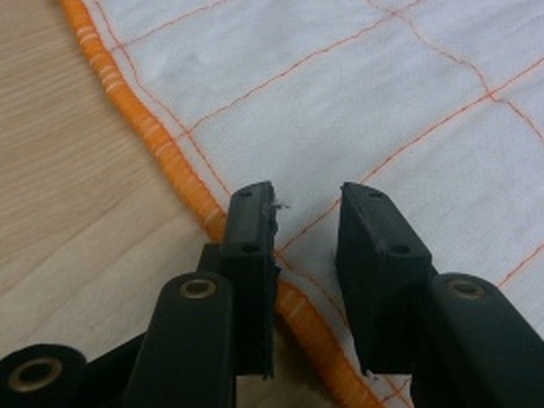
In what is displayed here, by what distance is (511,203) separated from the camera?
0.393 feet

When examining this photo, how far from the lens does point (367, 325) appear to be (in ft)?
0.253

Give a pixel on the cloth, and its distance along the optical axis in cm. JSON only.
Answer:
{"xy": [443, 97], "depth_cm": 13.8}

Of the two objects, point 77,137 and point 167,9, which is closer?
point 77,137

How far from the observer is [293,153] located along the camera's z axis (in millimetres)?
128

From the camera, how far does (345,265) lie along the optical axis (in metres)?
0.091

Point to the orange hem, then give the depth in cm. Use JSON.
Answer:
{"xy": [173, 157], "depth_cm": 12.6}

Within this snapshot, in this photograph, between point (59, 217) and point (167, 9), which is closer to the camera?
point (59, 217)

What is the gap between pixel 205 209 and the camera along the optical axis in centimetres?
11.8

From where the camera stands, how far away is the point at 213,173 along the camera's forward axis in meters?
0.125

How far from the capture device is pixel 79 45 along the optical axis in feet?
0.491

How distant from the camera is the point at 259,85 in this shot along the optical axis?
0.461 feet

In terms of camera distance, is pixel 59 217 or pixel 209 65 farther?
pixel 209 65

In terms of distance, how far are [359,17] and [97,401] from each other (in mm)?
145

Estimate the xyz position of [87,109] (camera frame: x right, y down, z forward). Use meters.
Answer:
(-0.058, -0.030, 0.136)

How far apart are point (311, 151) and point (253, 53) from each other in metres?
0.044

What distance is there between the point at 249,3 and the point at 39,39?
0.248 feet

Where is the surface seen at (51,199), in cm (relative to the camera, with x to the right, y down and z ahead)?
(-6.2, -0.1, 12.1)

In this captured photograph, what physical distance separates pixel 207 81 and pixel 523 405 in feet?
0.402
